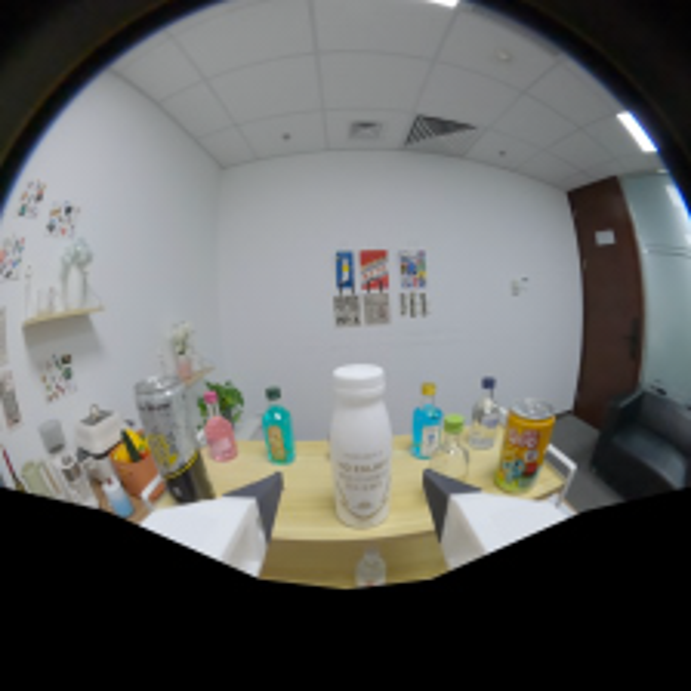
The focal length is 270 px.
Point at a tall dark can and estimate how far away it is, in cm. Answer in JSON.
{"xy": [165, 442], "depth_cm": 19.5}
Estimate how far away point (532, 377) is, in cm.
212.5
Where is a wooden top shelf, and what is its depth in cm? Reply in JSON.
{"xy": [316, 501], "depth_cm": 25.3}
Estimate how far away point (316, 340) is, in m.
2.040
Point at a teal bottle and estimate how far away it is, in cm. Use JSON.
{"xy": [279, 427], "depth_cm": 31.6}
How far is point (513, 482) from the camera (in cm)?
21.4
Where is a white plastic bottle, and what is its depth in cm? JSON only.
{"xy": [359, 448], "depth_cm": 19.4}
